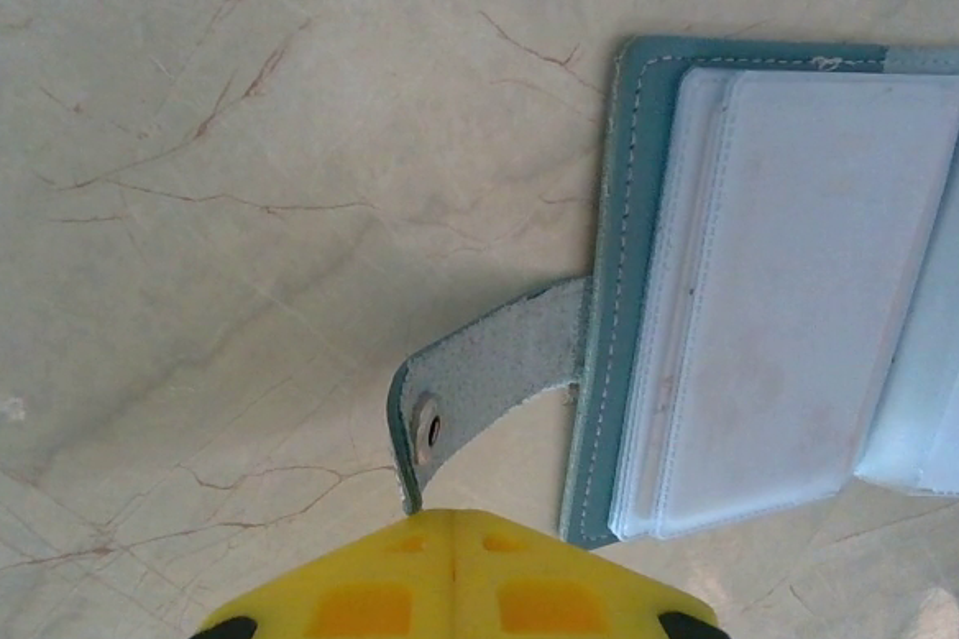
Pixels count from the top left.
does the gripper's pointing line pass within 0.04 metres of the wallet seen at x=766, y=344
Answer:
no
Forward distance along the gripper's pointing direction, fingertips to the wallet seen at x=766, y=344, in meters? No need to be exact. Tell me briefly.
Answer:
That'd be 0.04 metres.
